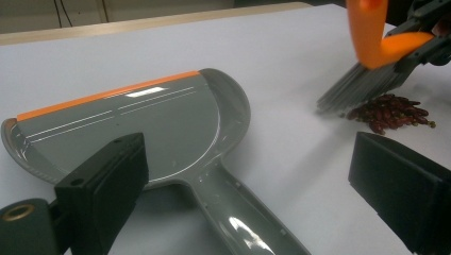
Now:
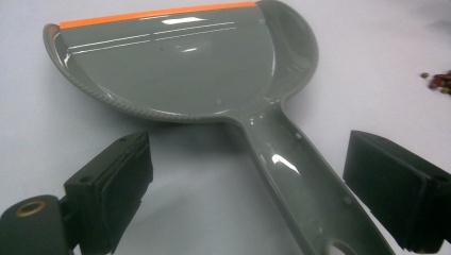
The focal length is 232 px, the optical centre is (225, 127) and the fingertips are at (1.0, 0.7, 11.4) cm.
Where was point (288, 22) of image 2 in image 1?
[225, 85]
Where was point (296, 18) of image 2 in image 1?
[230, 81]
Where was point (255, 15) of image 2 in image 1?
[200, 81]
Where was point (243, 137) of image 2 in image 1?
[192, 195]
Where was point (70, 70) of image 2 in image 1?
[29, 160]
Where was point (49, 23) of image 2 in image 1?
[7, 119]
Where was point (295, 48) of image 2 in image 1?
[235, 105]
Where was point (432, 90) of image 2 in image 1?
[351, 122]
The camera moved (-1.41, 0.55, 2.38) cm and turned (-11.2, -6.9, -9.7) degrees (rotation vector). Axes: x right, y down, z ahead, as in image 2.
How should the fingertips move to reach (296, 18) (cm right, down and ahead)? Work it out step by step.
Match in image 1: (230, 81)
Lens distortion: small
With the camera's turn undone = (230, 81) rotated by (11.2, 6.9, 9.7) degrees = (272, 35)
Shift in x = 272 - 296 = -24 px
Pixels from centre = 272 - 225 = 47 px
Depth = (focal length * move right - pixels from centre * move ahead) / shift = (232 * (-1.41) - 47 * 2.38) / (-24) = (-327.12 - 111.86) / (-24) = -438.98 / (-24) = 18.3 cm
Right of the camera = (x - centre x) * depth / focal length = (296 - 225) * 18.3 / 232 = 5.6 cm
Down from the camera = (y - centre y) * depth / focal length = (18 - 127) * 18.3 / 232 = -8.6 cm
From the fingertips = (right, down, depth) - fingertips = (5.6, -8.6, 18.3) - (1.0, 0.7, 11.4) = (4.6, -9.3, 6.9) cm
Is that point where the fingertips would close? no
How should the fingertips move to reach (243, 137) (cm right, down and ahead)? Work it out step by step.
Match in image 1: (192, 195)
Lens distortion: small
With the camera's turn undone = (192, 195) rotated by (11.2, 6.9, 9.7) degrees = (214, 144)
Shift in x = 214 - 243 = -29 px
Pixels from centre = 214 - 225 = -11 px
Depth = (focal length * move right - pixels from centre * move ahead) / shift = (232 * (-1.41) - (-11) * 2.38) / (-29) = (-327.12 - (-26.18)) / (-29) = -300.94 / (-29) = 10.4 cm
Right of the camera = (x - centre x) * depth / focal length = (243 - 225) * 10.4 / 232 = 0.8 cm
Down from the camera = (y - centre y) * depth / focal length = (137 - 127) * 10.4 / 232 = 0.4 cm
From the fingertips = (right, down, depth) - fingertips = (0.8, 0.4, 10.4) - (1.0, 0.7, 11.4) = (-0.2, -0.3, -1.0) cm
Is that point where the fingertips would close? yes
